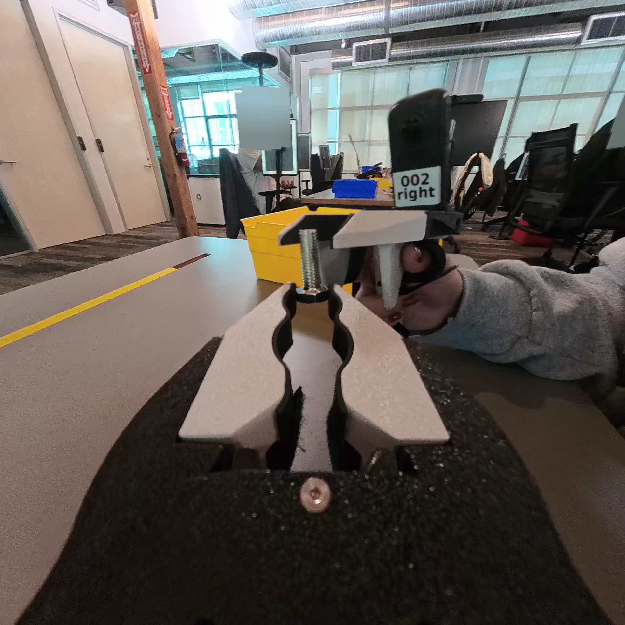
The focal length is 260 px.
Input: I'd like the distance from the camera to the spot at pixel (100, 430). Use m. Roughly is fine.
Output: 0.20 m
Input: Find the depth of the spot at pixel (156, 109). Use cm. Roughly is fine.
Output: 286 cm
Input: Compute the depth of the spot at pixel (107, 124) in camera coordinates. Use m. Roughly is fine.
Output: 3.59 m
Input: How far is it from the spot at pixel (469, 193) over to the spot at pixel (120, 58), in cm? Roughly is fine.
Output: 497 cm
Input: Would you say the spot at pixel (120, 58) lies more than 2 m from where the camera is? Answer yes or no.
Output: yes
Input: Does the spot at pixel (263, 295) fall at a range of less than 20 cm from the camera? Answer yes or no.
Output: no
